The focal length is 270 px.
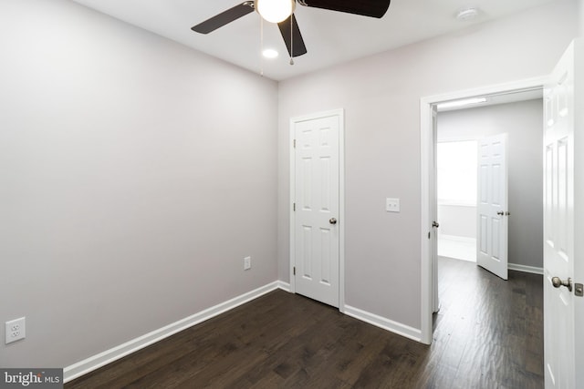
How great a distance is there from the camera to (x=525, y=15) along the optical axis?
77.5 inches

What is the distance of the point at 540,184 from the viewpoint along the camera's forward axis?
13.8 ft

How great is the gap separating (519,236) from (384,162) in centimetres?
347

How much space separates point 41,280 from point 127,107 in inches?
55.2

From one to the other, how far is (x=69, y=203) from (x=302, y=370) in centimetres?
214

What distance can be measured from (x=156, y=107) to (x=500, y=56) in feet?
9.37

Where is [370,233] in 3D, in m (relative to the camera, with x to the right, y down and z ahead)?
(0.82, 0.41, 2.81)

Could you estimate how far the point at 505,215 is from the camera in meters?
3.94

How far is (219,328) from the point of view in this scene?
266cm

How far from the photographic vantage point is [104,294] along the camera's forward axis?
2111 mm

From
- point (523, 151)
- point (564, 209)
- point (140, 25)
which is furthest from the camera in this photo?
point (523, 151)

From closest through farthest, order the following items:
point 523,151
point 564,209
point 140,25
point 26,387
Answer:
point 564,209 → point 26,387 → point 140,25 → point 523,151

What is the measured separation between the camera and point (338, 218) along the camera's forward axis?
3037 mm

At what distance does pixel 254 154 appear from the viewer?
10.8ft

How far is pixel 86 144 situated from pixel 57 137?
0.55 feet

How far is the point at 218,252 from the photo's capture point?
2.94 meters

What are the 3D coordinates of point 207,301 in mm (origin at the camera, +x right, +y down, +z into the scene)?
(-897, 1135, 2844)

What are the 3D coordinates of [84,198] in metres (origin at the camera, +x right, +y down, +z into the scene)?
(-1.56, 0.03, 2.01)

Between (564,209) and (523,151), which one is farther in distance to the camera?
(523,151)

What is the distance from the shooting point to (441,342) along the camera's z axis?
2.43 metres

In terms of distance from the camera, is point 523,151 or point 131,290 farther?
point 523,151

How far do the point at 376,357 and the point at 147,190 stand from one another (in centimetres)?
241

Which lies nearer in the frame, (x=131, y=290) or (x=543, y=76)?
(x=543, y=76)
